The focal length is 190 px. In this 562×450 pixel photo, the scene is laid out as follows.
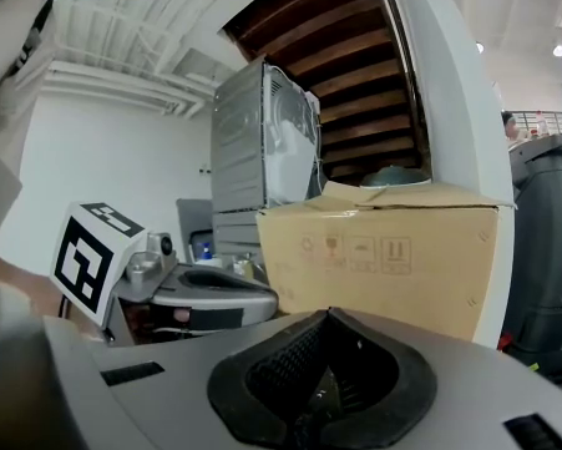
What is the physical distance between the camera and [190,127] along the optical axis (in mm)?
2444

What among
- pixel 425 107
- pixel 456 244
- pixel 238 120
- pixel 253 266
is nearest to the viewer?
pixel 456 244

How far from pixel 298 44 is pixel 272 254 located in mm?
1730

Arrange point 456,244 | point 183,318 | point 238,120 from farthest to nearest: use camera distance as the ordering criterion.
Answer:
point 238,120, point 456,244, point 183,318

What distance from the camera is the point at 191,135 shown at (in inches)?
97.15

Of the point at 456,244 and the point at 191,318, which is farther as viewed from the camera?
the point at 456,244

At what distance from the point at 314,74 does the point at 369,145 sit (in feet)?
3.326

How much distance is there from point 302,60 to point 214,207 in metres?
1.498

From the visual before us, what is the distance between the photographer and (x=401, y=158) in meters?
1.866

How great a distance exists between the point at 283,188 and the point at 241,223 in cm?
29.2

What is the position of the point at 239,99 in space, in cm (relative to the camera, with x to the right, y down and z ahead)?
(-25.8, -69.6, 95.1)

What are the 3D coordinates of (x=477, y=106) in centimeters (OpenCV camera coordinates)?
(49.2, -31.7, 26.4)

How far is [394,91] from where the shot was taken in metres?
1.268

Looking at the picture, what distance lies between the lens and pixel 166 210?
7.408ft

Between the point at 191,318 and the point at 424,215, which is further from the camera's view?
the point at 424,215

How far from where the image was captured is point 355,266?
32.6cm

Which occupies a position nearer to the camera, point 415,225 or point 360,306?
point 415,225

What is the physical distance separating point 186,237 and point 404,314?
233.3 cm

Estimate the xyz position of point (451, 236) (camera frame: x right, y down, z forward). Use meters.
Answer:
(0.251, 0.019, 0.207)

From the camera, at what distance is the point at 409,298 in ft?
0.890

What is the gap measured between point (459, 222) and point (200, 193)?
279.6 centimetres

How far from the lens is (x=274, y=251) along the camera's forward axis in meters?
0.478

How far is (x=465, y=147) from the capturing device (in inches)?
14.47
